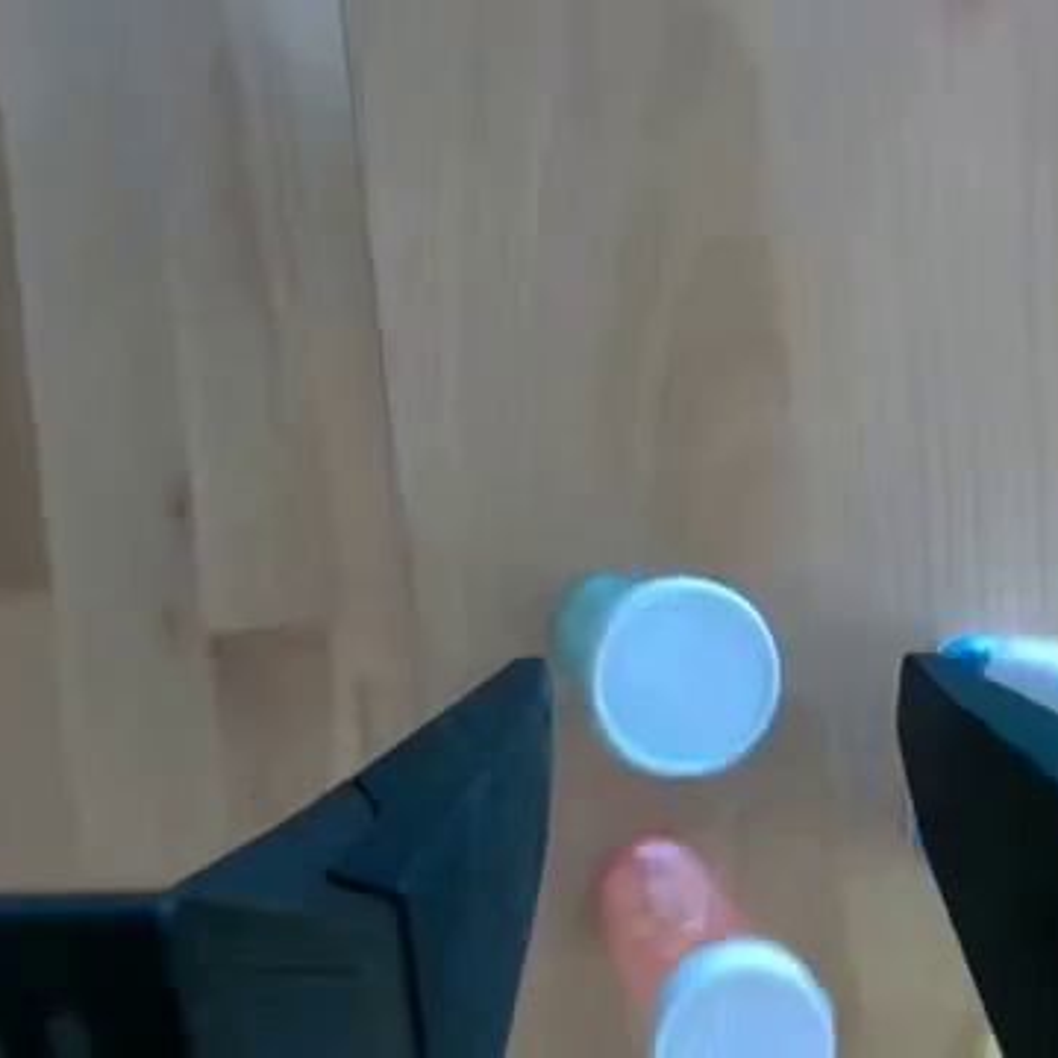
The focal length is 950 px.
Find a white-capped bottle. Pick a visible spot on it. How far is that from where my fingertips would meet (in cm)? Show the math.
Where the fingertips would meet: pixel (740, 696), depth: about 10.9 cm
White-capped bottle: pixel (680, 674), depth: about 12.5 cm
Forward = object depth - fingertip depth = 12.5 - 10.9 = 1.6 cm
Right of the fingertips: about -0.6 cm
Down from the fingertips: about 0.0 cm
Distance = sqrt(forward^2 + right^2 + down^2) = sqrt(1.6^2 + (-0.6)^2 + 0.0^2) = 1.7 cm
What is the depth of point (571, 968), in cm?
18.5
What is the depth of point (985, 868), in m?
0.085
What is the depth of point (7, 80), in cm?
28.7
